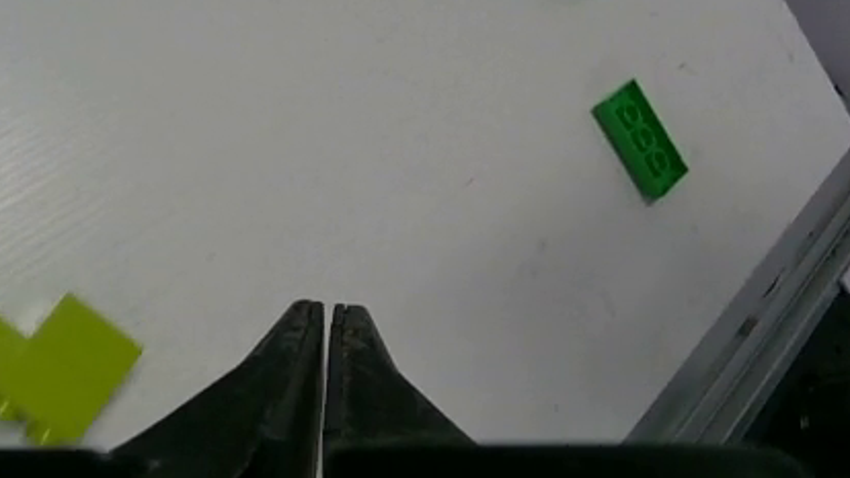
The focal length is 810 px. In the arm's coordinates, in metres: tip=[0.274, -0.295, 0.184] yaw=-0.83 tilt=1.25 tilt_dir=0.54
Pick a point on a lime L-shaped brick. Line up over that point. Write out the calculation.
Lime L-shaped brick: at (50, 378)
Spot straight below the gripper: (119, 391)
Offset right in the image ≈ -0.022 m
Offset up in the image ≈ 0.003 m
Image right, in the arm's axes = (cos(yaw), sin(yaw)) = (cos(-0.83), sin(-0.83)) = (0.675, -0.738)
Image up, in the arm's axes = (-sin(yaw), cos(yaw)) = (0.738, 0.675)
Move = offset right · image right + offset up · image up = -0.022 · (0.675, -0.738) + 0.003 · (0.738, 0.675) = (-0.013, 0.018) m
New position = tip + move = (0.274, -0.295) + (-0.013, 0.018) = (0.261, -0.277) m
Distance to move = √((-0.013)² + 0.018²) = 0.022 m
Lined up before the move (within 0.02 m)? 0.022 ≥ 0.02, so no
